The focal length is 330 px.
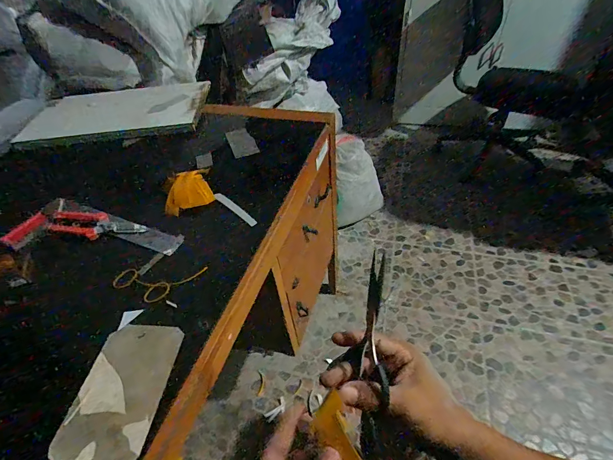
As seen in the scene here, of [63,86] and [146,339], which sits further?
[63,86]

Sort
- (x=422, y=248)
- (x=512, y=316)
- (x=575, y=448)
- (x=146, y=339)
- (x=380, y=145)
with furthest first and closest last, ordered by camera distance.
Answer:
(x=380, y=145)
(x=422, y=248)
(x=512, y=316)
(x=575, y=448)
(x=146, y=339)

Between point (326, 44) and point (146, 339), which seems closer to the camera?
point (146, 339)

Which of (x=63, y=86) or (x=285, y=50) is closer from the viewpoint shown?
(x=63, y=86)

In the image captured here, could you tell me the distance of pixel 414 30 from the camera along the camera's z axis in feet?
5.816

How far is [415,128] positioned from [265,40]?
1.178 meters

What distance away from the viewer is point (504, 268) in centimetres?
131.4

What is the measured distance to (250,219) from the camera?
55.9cm

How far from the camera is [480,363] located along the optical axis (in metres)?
1.073

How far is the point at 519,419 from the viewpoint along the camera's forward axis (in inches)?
38.04

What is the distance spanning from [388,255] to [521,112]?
2.647 feet

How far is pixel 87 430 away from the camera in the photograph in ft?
1.133

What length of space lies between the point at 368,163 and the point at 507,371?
0.929 m

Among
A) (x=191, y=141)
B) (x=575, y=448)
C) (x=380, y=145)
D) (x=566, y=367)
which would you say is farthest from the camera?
(x=380, y=145)

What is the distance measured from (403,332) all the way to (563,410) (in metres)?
0.494

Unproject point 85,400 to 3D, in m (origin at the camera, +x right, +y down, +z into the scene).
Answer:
(-0.250, 0.192, 0.368)

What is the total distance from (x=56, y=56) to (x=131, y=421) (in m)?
1.058

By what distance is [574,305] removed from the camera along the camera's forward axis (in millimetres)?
1176

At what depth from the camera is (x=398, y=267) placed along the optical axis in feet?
4.436

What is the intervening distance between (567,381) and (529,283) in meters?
0.363

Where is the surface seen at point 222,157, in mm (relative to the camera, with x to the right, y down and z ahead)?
(-180, -157, 701)

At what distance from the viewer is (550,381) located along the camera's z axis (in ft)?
3.358

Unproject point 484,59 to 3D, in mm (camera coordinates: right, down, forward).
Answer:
(1005, -963, 1831)
